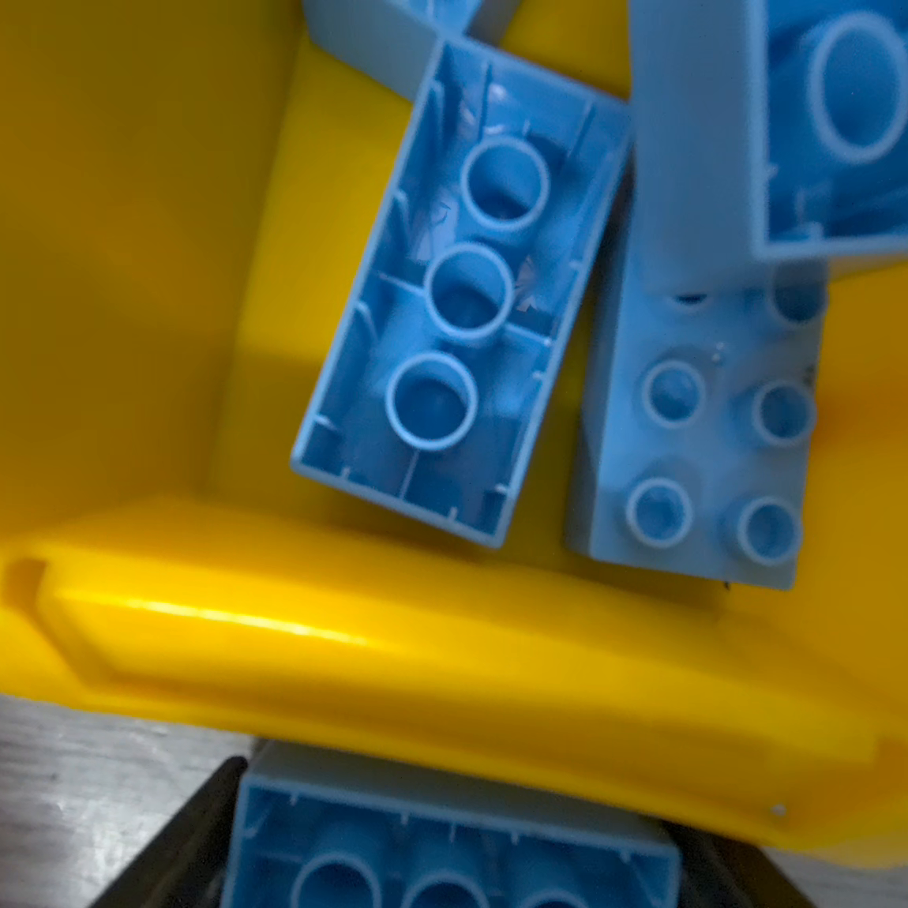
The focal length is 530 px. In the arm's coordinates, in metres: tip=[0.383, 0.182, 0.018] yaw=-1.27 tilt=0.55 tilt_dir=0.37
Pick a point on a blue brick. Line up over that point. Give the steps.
Blue brick: pixel (383, 853)
Spot straight below the gripper: (448, 781)
Gap right in the picture ~ -0.008 m
Gap up in the picture ~ 0.001 m
Picture right, in the arm's axes = (cos(yaw), sin(yaw)) = (cos(-1.27), sin(-1.27)) = (0.296, -0.955)
Picture up, in the arm's axes = (-sin(yaw), cos(yaw)) = (0.955, 0.296)
Move = gap right * picture right + gap up * picture up = -0.008 * (0.296, -0.955) + 0.001 * (0.955, 0.296) = (-0.001, 0.008) m
New position = tip + move = (0.383, 0.182) + (-0.001, 0.008) = (0.382, 0.190) m
Length of the move = sqrt((-0.001)**2 + 0.008**2) = 0.008 m
Lined up to begin with (within 0.02 m)? 0.008 < 0.02, so yes
